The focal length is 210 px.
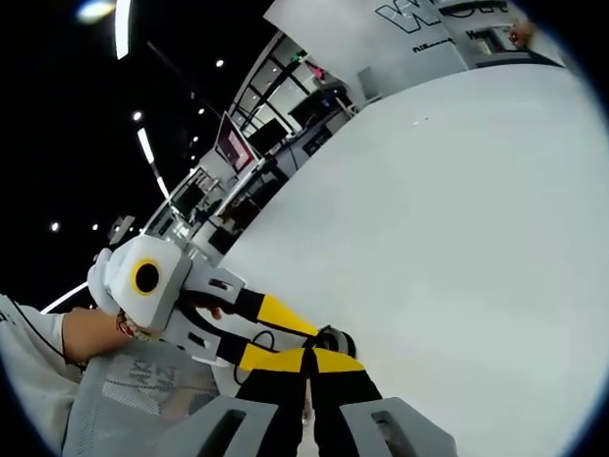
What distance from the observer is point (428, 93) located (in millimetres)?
479

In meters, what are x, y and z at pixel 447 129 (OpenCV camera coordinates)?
(0.239, -0.176, 0.263)

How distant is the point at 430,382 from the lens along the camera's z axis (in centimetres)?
7.9

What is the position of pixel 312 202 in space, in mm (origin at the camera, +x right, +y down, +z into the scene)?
(16, -50, 408)

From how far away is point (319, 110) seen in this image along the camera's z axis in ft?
7.579

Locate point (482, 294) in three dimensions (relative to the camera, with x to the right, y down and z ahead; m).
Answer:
(0.116, 0.039, 0.093)

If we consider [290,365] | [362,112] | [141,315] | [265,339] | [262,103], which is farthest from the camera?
[262,103]

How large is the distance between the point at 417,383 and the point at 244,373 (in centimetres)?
18.6

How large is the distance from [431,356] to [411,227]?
0.407ft

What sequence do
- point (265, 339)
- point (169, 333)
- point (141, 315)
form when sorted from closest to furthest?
point (141, 315)
point (169, 333)
point (265, 339)

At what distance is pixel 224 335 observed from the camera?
0.452 feet

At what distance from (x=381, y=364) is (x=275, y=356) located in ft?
0.253

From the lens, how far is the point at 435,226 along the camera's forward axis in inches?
6.40

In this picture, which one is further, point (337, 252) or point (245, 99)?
point (245, 99)

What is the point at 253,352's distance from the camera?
0.128 meters

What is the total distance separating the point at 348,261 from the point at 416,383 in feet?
0.468

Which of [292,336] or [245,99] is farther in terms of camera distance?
[245,99]

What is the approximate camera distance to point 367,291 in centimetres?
16.8

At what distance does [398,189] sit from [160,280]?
274 mm

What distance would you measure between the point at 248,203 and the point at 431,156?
3432 millimetres

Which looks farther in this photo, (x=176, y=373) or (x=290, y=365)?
(x=176, y=373)

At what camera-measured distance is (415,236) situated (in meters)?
0.173

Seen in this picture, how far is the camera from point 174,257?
14.7 centimetres
